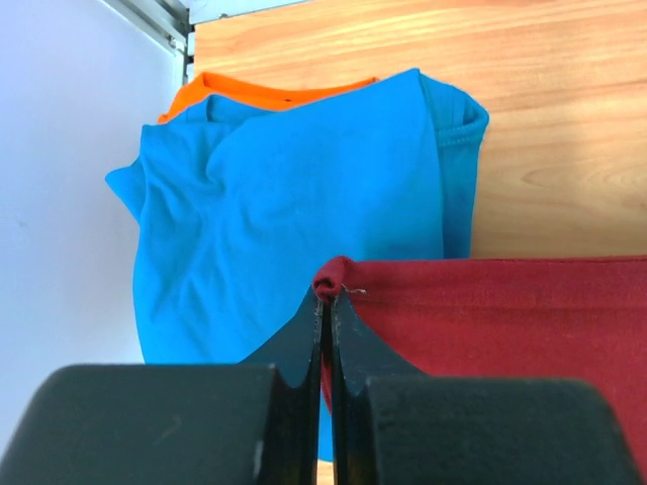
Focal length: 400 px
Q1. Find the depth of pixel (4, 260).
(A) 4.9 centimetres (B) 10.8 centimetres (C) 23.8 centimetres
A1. (C)

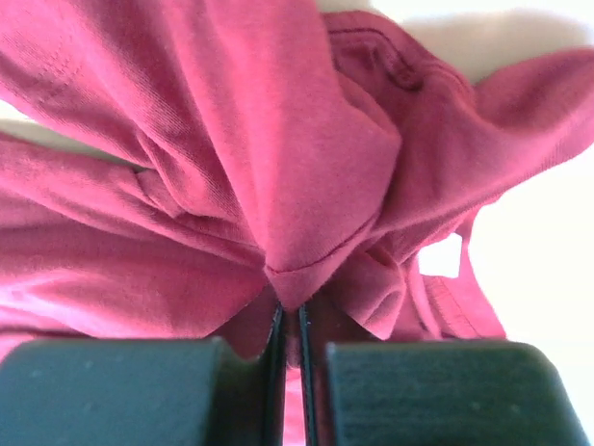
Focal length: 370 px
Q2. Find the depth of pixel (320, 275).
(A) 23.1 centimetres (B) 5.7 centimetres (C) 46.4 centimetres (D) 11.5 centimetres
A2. (D)

